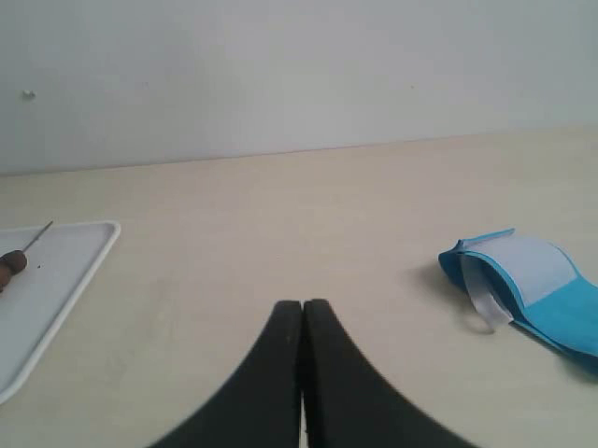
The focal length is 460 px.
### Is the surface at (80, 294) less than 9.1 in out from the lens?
no

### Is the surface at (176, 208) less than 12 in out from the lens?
no

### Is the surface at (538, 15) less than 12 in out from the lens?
no

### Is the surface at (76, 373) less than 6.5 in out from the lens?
no

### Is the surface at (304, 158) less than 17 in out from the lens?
no

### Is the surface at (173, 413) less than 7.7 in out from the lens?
no

